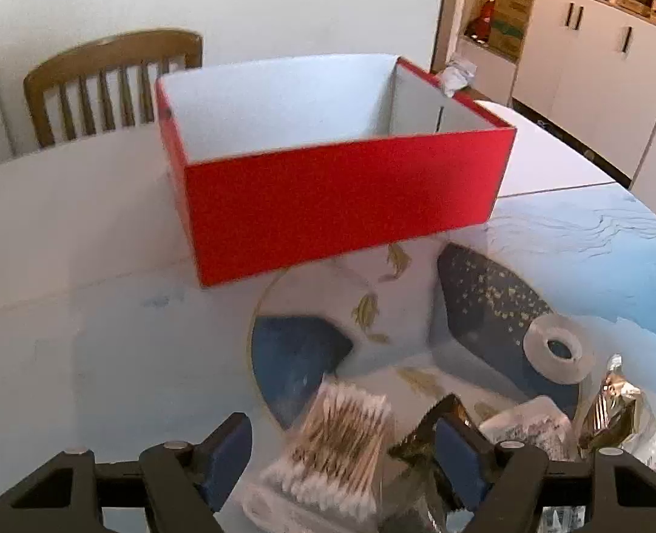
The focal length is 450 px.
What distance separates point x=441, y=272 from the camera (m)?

0.376m

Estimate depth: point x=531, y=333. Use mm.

325mm

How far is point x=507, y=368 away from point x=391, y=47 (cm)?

125.4cm

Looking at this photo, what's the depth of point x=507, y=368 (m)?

0.303m

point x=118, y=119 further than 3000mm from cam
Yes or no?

No

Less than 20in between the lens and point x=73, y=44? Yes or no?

No

